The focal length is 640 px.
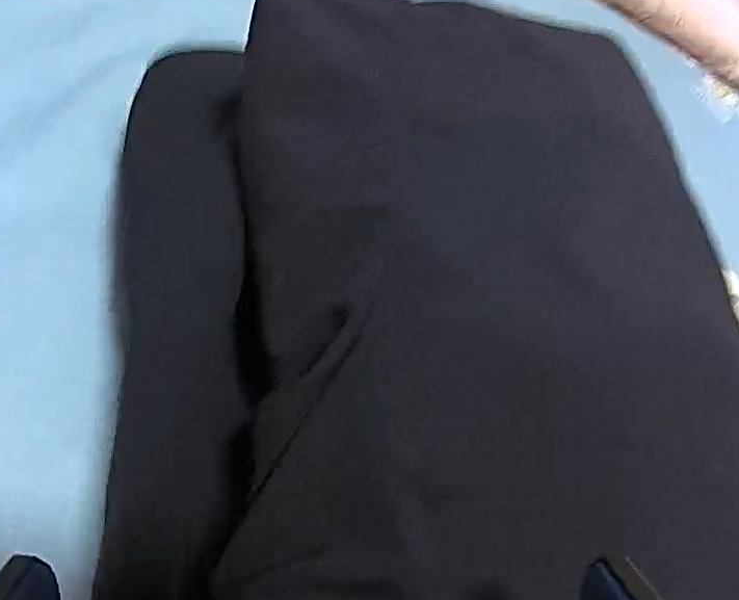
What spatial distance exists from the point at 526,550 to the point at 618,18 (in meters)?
0.706

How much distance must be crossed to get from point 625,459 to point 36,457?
6.54 inches

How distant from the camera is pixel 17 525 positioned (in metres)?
0.137

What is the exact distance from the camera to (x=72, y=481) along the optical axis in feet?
0.491

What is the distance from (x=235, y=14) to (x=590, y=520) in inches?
12.60

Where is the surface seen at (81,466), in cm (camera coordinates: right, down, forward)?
(-7.7, 4.3, 15.3)

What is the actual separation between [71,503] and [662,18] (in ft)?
2.729

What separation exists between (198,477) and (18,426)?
0.173 ft

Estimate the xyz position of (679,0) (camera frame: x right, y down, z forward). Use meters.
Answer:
(0.405, -0.401, 0.698)

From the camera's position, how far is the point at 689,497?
178 mm

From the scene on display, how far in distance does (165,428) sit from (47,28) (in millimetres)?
234

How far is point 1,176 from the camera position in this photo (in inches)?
7.90

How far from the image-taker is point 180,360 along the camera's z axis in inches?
6.86

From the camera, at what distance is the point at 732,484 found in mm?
192

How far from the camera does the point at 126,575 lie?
0.139m

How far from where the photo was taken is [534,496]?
0.153 metres

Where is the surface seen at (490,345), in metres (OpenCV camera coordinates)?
(0.033, 0.012, 0.171)

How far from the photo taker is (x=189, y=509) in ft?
0.498
